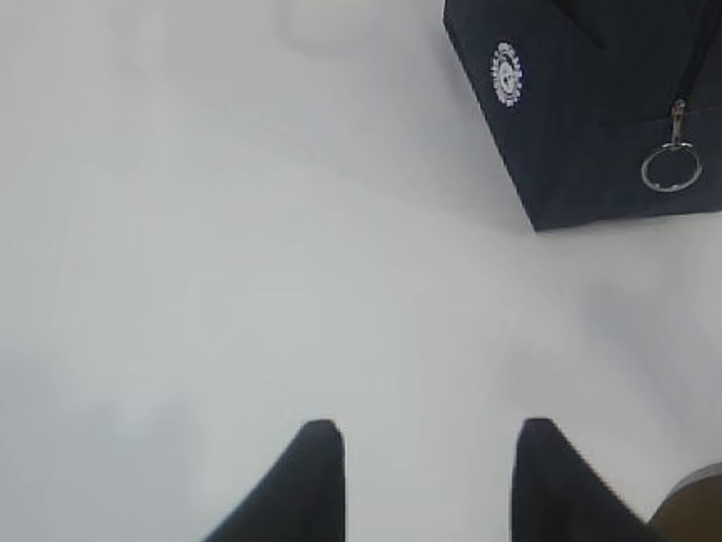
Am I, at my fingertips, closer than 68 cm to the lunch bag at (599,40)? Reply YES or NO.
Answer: YES.
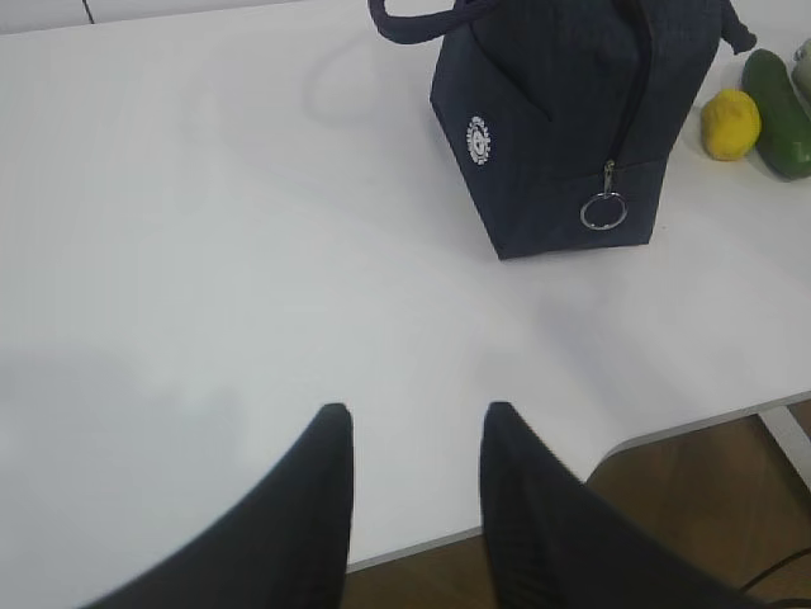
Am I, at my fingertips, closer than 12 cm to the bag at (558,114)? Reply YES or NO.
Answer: NO.
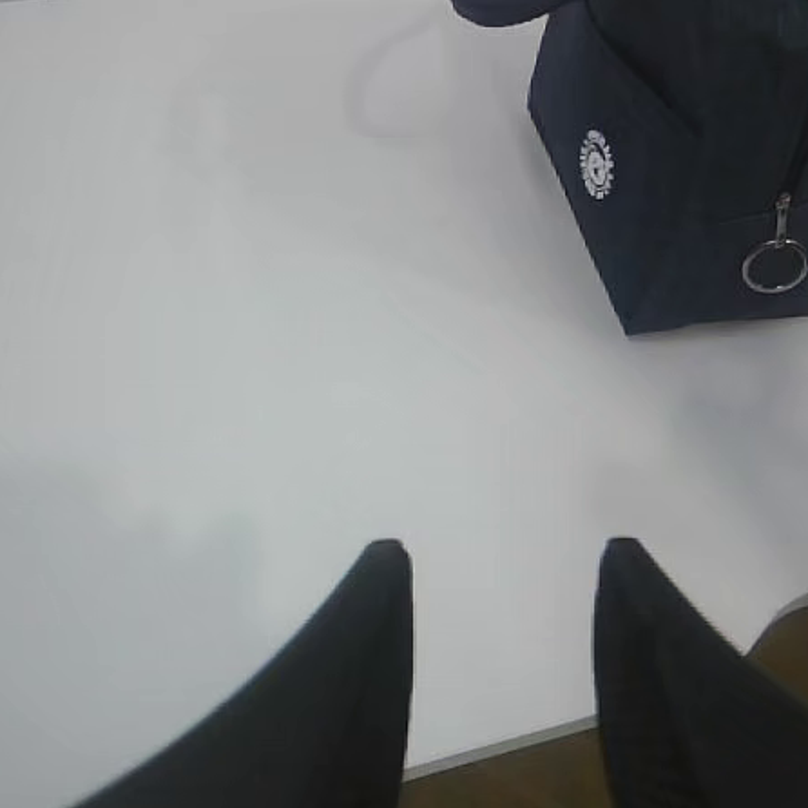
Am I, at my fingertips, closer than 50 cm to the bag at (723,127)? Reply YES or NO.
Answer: YES.
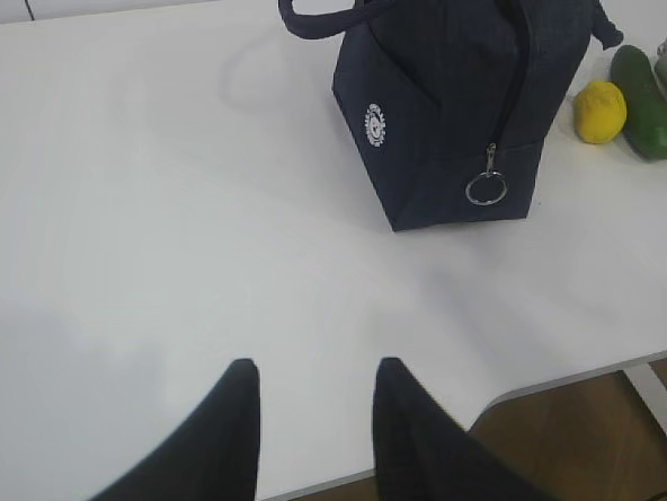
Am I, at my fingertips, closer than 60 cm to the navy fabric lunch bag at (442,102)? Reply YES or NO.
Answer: YES.
